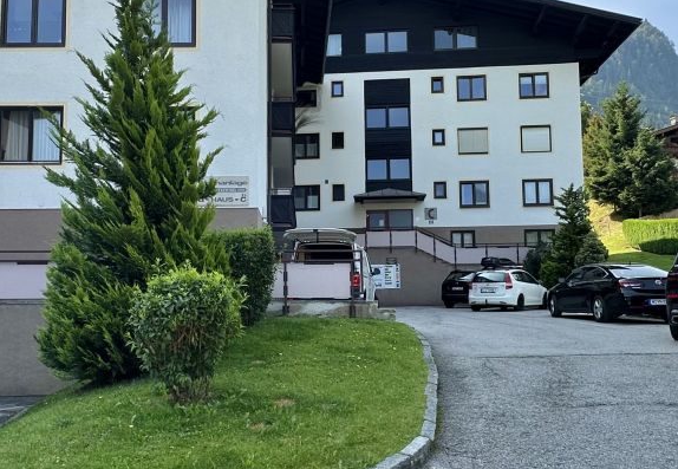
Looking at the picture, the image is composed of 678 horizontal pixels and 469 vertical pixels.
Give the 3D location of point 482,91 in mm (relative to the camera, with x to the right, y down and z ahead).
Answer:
(7408, -7518, 38420)

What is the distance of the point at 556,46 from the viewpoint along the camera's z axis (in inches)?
1495

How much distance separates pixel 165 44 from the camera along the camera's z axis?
1053 cm

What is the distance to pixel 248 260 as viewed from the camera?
489 inches

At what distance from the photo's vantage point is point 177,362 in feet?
22.7

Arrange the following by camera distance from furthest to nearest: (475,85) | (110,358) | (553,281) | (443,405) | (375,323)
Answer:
(475,85) → (553,281) → (375,323) → (110,358) → (443,405)

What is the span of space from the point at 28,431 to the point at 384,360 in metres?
4.65

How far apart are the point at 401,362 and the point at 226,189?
881 cm

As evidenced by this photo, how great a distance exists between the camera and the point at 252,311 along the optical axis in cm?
1240

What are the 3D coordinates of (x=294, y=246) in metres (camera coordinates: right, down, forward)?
(-1.14, 0.27, 18.07)

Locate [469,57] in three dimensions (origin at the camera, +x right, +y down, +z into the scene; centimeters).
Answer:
(678, -937, 3859)

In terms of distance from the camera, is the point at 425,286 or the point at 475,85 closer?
the point at 425,286

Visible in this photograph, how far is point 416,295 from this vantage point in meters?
30.7

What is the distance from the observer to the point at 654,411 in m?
7.38

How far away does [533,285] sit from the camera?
25.0m

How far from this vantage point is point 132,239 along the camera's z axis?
9.53 m

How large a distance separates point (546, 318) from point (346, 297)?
653cm

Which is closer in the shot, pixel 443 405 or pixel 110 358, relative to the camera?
pixel 443 405

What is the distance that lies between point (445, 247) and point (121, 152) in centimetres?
2302

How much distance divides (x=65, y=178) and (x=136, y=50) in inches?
80.8

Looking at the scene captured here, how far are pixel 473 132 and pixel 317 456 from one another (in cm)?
3422

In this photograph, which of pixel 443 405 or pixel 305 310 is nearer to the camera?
pixel 443 405

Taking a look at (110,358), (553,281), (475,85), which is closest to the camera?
(110,358)
